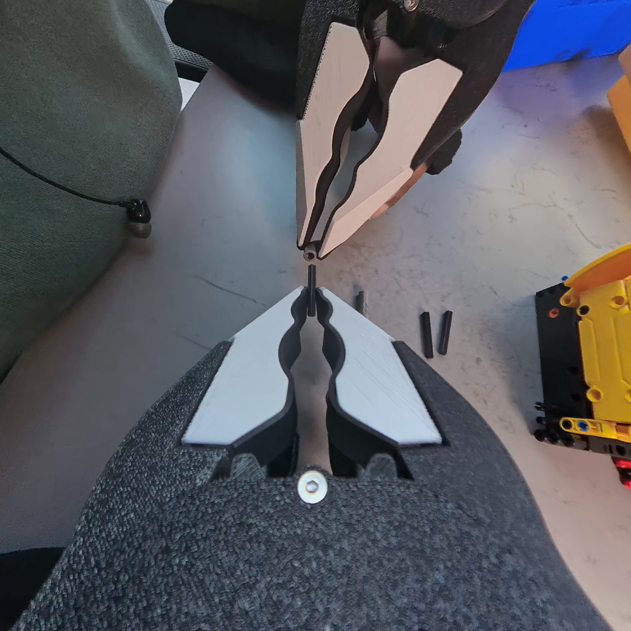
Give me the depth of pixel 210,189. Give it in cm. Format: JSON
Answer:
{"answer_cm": 18.6}
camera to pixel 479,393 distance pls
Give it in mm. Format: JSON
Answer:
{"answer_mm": 171}
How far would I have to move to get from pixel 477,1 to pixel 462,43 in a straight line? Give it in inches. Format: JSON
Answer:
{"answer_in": 0.5}
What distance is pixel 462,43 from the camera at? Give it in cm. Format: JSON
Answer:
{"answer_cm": 11.1}
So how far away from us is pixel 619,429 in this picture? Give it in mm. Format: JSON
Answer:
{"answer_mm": 134}
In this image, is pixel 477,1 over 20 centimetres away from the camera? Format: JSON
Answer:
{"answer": false}
